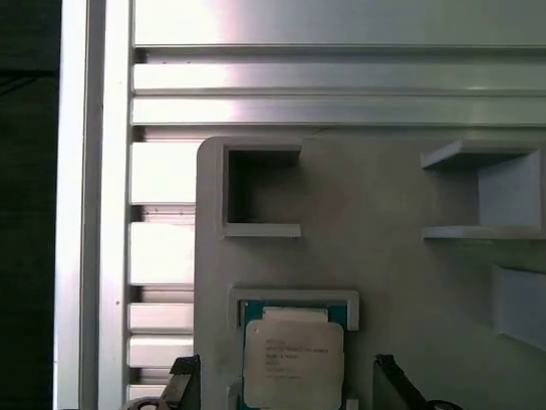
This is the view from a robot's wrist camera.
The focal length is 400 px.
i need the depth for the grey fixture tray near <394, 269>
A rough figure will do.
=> 19 cm
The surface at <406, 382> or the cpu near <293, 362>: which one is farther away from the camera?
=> the cpu near <293, 362>
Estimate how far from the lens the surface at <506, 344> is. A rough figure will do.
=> 19 cm
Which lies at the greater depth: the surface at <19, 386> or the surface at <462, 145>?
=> the surface at <19, 386>
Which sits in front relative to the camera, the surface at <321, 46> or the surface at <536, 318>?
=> the surface at <536, 318>
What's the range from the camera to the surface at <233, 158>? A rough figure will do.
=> 16 cm
